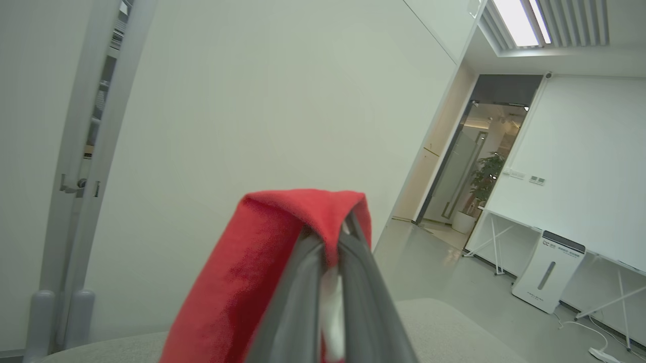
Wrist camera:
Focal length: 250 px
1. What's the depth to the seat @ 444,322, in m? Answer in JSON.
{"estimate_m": 0.700}
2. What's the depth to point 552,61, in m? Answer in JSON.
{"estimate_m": 2.847}
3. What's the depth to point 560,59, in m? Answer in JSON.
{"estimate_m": 2.762}
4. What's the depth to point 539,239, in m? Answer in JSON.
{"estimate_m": 2.316}
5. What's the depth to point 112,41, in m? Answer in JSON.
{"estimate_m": 0.434}
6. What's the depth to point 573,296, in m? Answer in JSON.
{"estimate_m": 2.337}
